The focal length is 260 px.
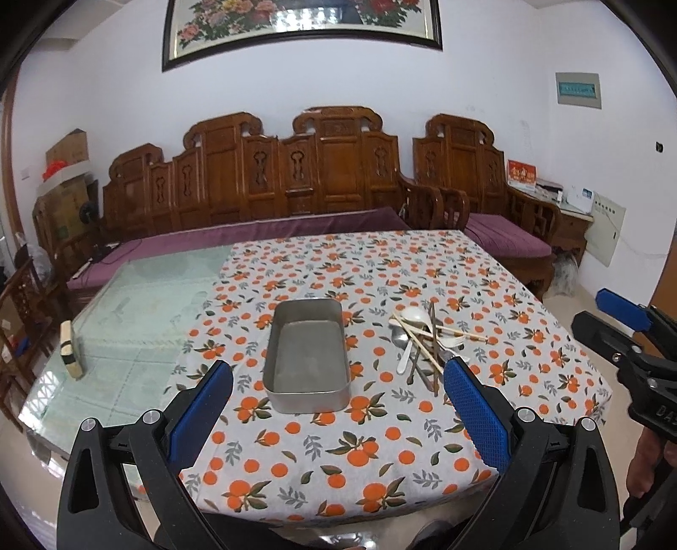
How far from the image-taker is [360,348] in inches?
17.84

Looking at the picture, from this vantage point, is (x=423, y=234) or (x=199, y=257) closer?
(x=199, y=257)

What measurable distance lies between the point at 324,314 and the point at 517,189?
1.696m

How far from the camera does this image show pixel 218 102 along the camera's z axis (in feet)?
3.841

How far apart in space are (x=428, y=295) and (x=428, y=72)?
154.9cm

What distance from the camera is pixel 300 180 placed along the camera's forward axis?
1.406m

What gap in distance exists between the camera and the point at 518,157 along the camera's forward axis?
139.0cm

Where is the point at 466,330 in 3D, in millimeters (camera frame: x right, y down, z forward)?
(258, 85, 474)

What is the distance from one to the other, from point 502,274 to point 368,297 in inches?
16.68

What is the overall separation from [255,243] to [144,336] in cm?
50.0

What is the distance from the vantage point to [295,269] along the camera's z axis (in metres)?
0.700

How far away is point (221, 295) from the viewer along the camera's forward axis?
60.1 centimetres

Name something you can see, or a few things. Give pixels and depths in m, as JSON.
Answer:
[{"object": "bench", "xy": [156, 246], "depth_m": 1.223}, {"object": "empty metal tray", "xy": [306, 360], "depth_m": 0.430}]

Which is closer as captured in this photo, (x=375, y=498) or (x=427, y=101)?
(x=375, y=498)

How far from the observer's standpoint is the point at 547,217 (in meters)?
1.101

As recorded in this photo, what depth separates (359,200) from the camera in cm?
146.1

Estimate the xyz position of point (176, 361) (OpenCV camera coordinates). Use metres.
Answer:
(-0.310, 0.140, 0.416)
